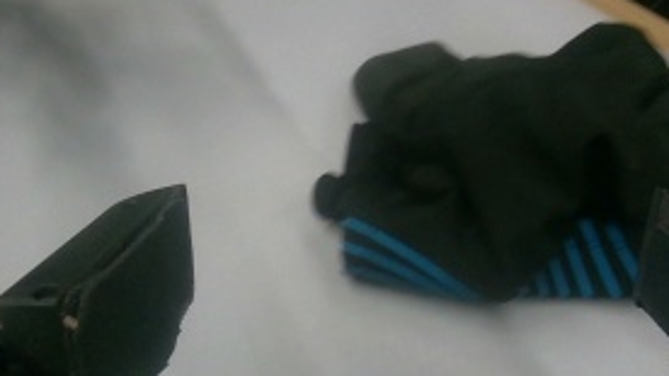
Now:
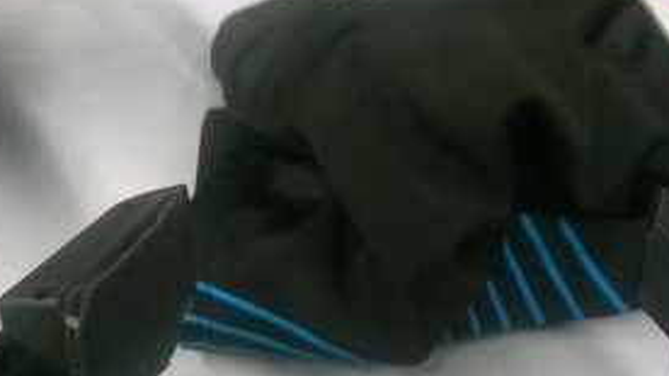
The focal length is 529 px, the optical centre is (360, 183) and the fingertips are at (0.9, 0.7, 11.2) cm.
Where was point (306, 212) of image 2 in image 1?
[437, 195]
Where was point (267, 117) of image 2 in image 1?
[420, 130]
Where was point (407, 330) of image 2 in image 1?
[508, 273]
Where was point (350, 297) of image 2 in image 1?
[468, 251]
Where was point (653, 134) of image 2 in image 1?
out of view
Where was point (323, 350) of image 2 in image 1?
[444, 284]
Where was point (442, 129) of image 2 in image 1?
[541, 149]
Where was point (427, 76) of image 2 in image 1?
[529, 114]
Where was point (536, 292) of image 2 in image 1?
[589, 273]
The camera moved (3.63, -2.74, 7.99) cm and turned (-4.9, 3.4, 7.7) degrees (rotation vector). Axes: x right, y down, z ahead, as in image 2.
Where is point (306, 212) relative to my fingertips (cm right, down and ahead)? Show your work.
Match in image 1: (437, 195)
Lens distortion: small
With the camera's turn undone = (437, 195) rotated by (4.9, -3.4, -7.7) degrees = (403, 142)
Shift in x = 403 - 306 = 97 px
Pixels from centre = 403 - 360 = 43 px
Depth = (focal length * move right - pixels from centre * move ahead) / shift = (529 * 3.63 - 43 * 7.99) / 97 = (1920.27 - 343.57) / 97 = 1576.7 / 97 = 16.3 cm
Right of the camera = (x - centre x) * depth / focal length = (306 - 360) * 16.3 / 529 = -1.7 cm
Down from the camera = (y - centre y) * depth / focal length = (212 - 183) * 16.3 / 529 = 0.9 cm
Offset = (right, down, depth) - fingertips = (-1.7, 0.9, 16.3) - (0.9, 0.7, 11.2) = (-2.6, 0.2, 5.1) cm
Is that point where the fingertips would close? no
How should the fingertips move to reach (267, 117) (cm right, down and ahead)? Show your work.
Match in image 1: (420, 130)
Lens distortion: small
With the camera's turn undone = (420, 130) rotated by (4.9, -3.4, -7.7) degrees = (378, 79)
Shift in x = 378 - 267 = 111 px
Pixels from centre = 378 - 360 = 18 px
Depth = (focal length * move right - pixels from centre * move ahead) / shift = (529 * 3.63 - 18 * 7.99) / 111 = (1920.27 - 143.82) / 111 = 1776.45 / 111 = 16.0 cm
Right of the camera = (x - centre x) * depth / focal length = (267 - 360) * 16.0 / 529 = -2.8 cm
Down from the camera = (y - centre y) * depth / focal length = (117 - 183) * 16.0 / 529 = -2.0 cm
Offset = (right, down, depth) - fingertips = (-2.8, -2.0, 16.0) - (0.9, 0.7, 11.2) = (-3.7, -2.7, 4.8) cm
Is that point where the fingertips would close? no
